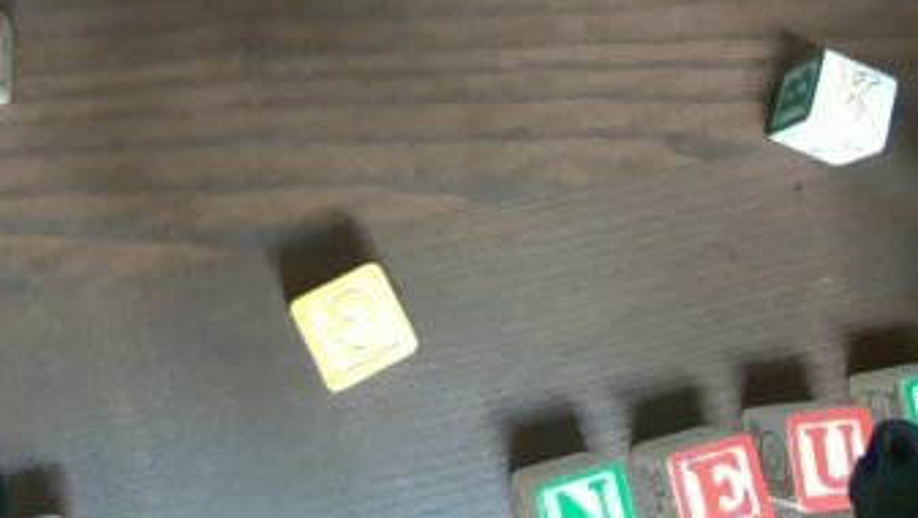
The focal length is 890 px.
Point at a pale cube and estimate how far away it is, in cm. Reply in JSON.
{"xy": [840, 94], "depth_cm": 31.4}
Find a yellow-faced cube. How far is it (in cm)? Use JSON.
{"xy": [355, 331], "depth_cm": 27.0}
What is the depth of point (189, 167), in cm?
30.1
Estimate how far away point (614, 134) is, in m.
0.330
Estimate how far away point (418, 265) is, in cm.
30.8
